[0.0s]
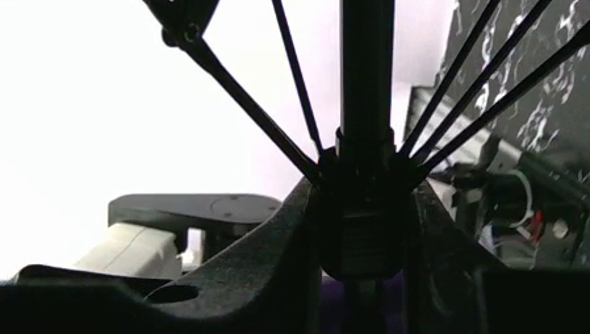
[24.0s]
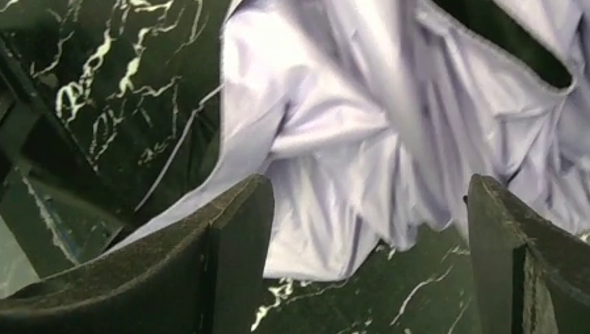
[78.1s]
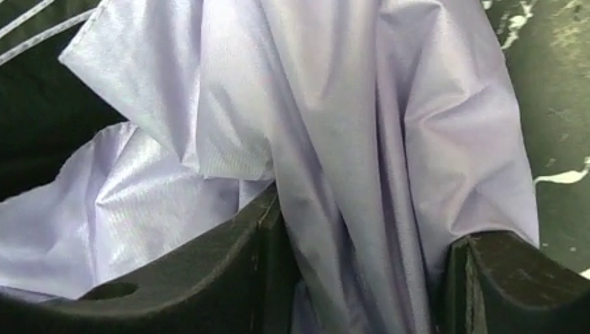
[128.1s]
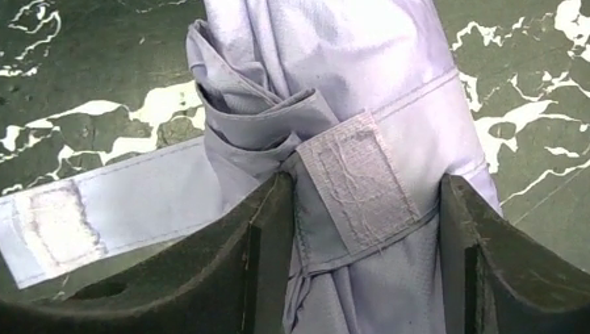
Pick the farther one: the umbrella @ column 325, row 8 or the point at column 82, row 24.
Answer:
The point at column 82, row 24
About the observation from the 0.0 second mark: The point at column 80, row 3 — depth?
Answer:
0.744m
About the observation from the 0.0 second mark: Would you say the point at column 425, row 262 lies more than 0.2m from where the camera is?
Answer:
No
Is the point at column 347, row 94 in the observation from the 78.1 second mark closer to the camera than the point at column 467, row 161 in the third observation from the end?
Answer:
Yes
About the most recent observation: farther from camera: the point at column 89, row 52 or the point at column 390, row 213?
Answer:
The point at column 89, row 52
